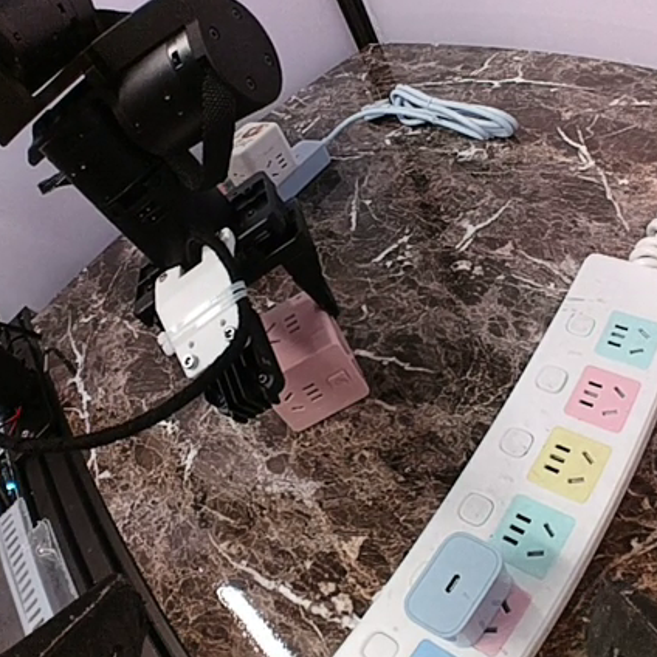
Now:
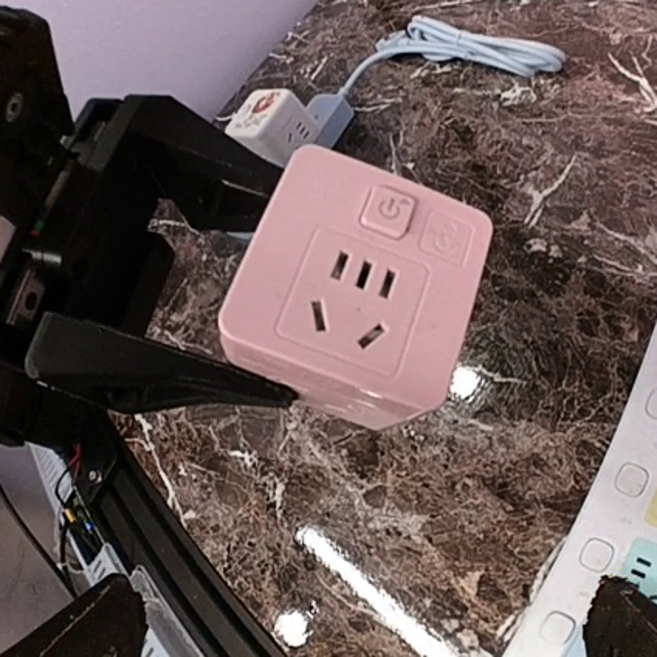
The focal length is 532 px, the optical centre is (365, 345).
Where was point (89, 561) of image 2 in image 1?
out of view
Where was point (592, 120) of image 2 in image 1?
[531, 174]
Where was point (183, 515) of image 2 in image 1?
[99, 475]
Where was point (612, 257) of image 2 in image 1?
[528, 276]
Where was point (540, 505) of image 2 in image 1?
[430, 478]
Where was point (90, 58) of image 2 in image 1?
hidden
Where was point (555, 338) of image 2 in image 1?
[465, 337]
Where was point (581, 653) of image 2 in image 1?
[452, 607]
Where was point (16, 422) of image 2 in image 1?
out of view
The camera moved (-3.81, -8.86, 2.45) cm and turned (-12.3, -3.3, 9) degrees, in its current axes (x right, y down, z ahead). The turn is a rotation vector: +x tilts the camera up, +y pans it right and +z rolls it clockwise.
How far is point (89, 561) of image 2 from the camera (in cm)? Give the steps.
Match in image 1: out of view, so can't triangulate
Depth ~ 44.2 cm
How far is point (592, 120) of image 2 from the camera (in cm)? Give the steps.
Match in image 1: (531, 174)
Lens distortion: too large to triangulate
Depth ~ 36.3 cm
